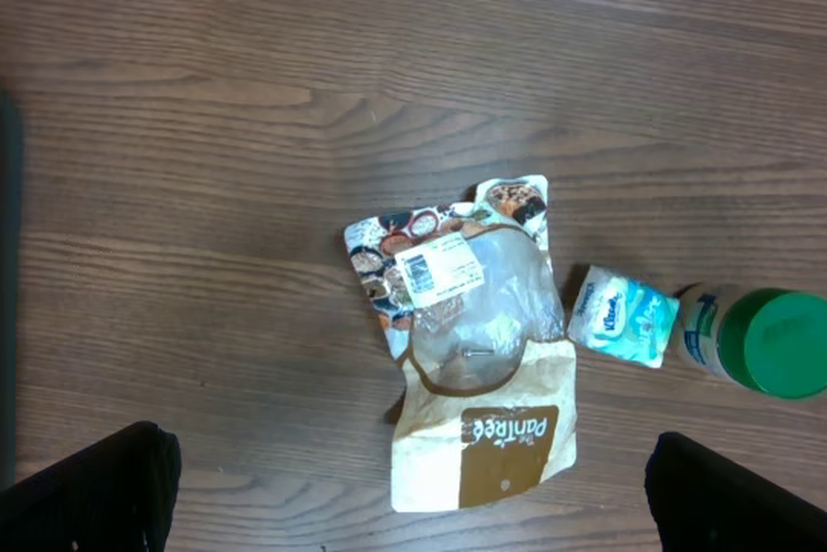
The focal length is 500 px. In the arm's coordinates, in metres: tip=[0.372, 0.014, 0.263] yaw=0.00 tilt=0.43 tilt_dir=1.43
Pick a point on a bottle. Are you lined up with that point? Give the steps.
Bottle: at (763, 336)
Going straight down, the gripper lands at: (384, 316)
Offset right in the image ~ 0.224 m
Offset up in the image ~ -0.005 m
Image right, in the arm's axes = (cos(yaw), sin(yaw)) = (cos(0.00), sin(0.00)) = (1.000, 0.000)
Image up, in the arm's axes = (-sin(yaw), cos(yaw)) = (0.000, 1.000)
Move = offset right * image right + offset up * image up = 0.224 * (1.000, 0.000) + (-0.005) * (0.000, 1.000) = (0.224, -0.005) m
Target = tip + move = (0.372, 0.014) + (0.224, -0.005) = (0.596, 0.009) m
Distance to move = sqrt(0.224**2 + (-0.005)**2) = 0.224 m
Lined up (within 0.02 m)? 0.224 >= 0.02, so no
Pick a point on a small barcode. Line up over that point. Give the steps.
Small barcode: at (423, 284)
Going straight down, the gripper lands at: (384, 316)
Offset right in the image ~ 0.024 m
Offset up in the image ~ 0.022 m
Image right, in the arm's axes = (cos(yaw), sin(yaw)) = (cos(0.00), sin(0.00)) = (1.000, 0.000)
Image up, in the arm's axes = (-sin(yaw), cos(yaw)) = (0.000, 1.000)
Move = offset right * image right + offset up * image up = 0.024 * (1.000, 0.000) + 0.022 * (0.000, 1.000) = (0.024, 0.022) m
Target = tip + move = (0.372, 0.014) + (0.024, 0.022) = (0.396, 0.036) m
Distance to move = sqrt(0.024**2 + 0.022**2) = 0.033 m
Lined up to begin with (within 0.02 m)? 0.033 >= 0.02, so no
